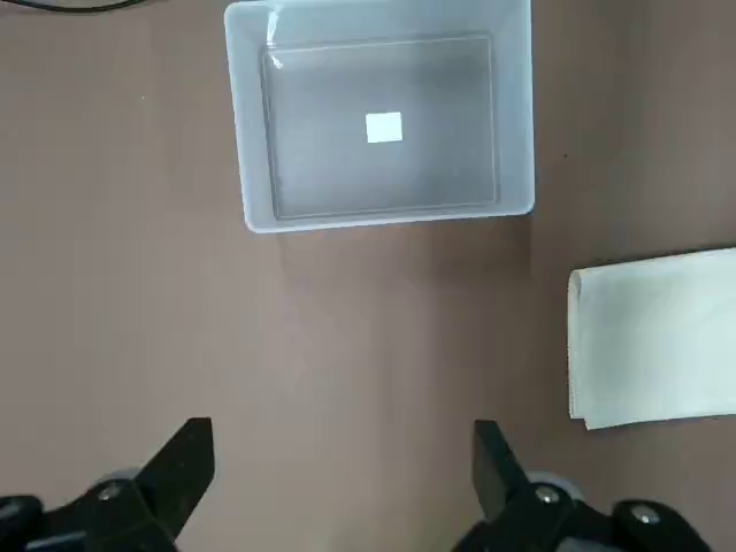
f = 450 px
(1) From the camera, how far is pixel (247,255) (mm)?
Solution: 601mm.
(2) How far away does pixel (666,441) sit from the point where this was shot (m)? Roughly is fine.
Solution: Depth: 0.64m.
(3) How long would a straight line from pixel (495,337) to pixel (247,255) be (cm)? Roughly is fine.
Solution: Estimated: 36cm.
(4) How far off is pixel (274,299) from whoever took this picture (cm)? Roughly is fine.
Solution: Pixel (274,299) sits about 61cm away.
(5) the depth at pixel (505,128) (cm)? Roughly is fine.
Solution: Maybe 55cm.
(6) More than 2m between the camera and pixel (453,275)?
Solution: No.
